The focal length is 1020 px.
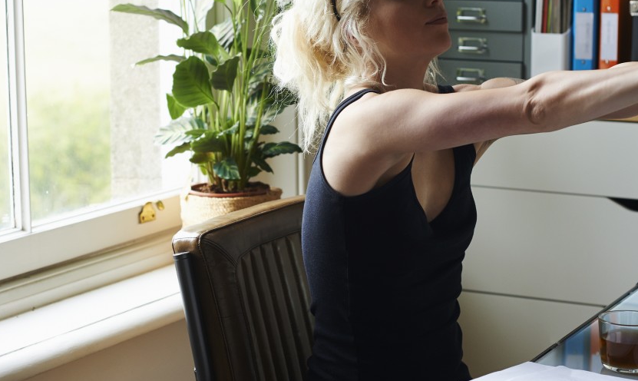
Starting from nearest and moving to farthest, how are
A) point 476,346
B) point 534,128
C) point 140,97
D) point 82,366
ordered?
point 534,128 → point 82,366 → point 140,97 → point 476,346

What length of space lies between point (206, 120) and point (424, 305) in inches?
38.2

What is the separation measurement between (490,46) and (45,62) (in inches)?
49.1

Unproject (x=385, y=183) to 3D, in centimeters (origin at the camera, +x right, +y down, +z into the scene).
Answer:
(10, -1, 146)

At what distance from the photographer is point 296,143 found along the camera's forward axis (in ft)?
8.60

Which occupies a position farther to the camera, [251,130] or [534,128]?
[251,130]

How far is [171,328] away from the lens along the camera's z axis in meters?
2.25

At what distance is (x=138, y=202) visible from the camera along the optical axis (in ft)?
7.95

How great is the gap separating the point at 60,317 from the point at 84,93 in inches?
20.3

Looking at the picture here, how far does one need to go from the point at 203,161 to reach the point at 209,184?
0.07m

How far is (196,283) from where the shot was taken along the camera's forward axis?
1383mm

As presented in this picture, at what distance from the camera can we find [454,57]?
2864 mm

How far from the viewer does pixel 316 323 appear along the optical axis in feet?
5.05

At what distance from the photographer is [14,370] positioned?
180cm

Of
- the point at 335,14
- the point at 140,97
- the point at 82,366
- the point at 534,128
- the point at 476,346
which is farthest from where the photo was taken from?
the point at 476,346

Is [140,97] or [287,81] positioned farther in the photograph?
[140,97]

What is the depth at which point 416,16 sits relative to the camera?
157 centimetres

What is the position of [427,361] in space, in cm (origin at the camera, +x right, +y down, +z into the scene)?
(16, 25, 151)

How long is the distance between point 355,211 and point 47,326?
2.75ft

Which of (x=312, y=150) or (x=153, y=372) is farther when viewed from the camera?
(x=312, y=150)

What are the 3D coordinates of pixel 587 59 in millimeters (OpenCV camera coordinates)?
(708, -346, 2700)

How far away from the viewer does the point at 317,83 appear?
65.6 inches

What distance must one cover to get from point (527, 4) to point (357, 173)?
1.47 m
